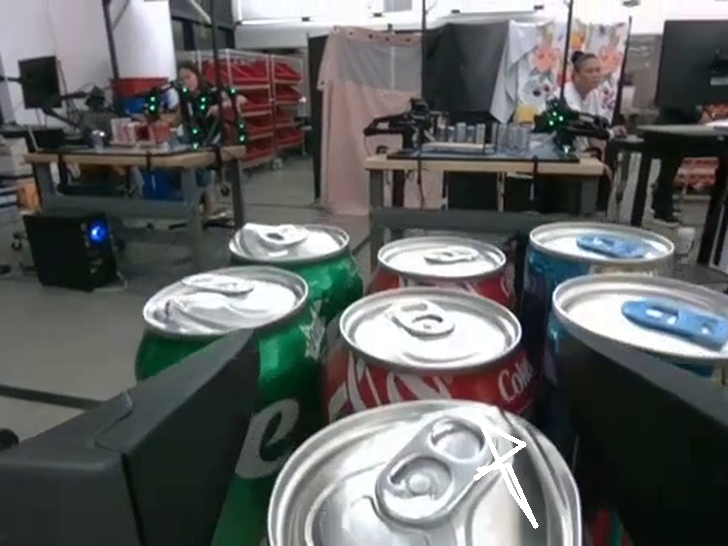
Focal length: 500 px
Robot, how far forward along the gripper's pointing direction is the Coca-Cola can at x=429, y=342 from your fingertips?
0.027 m
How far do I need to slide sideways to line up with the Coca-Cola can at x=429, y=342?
right: 0.006 m
